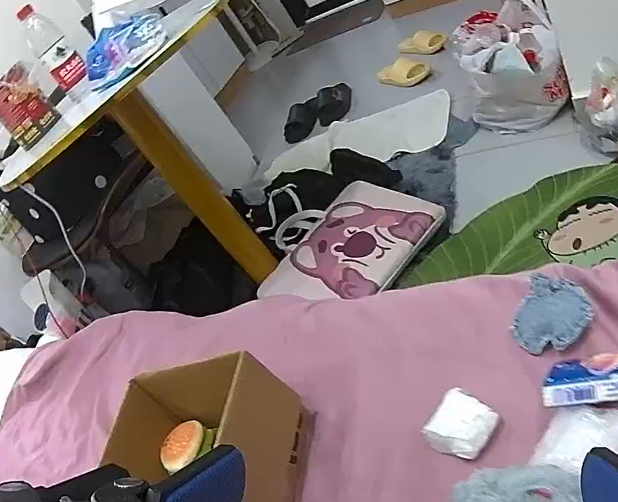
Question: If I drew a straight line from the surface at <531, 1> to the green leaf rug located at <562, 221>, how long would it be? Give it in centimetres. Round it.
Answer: approx 61 cm

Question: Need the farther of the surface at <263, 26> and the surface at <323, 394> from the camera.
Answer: I'd go with the surface at <263, 26>.

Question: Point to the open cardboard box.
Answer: <266, 401>

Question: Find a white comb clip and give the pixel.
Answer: I don't see the white comb clip anywhere in the frame.

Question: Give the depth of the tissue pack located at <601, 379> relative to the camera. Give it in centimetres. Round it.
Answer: It's roughly 28 cm from the lens.

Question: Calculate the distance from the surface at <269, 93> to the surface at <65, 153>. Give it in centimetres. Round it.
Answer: About 133 cm apart.

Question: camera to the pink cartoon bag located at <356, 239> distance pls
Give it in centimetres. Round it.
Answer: Around 117 cm.

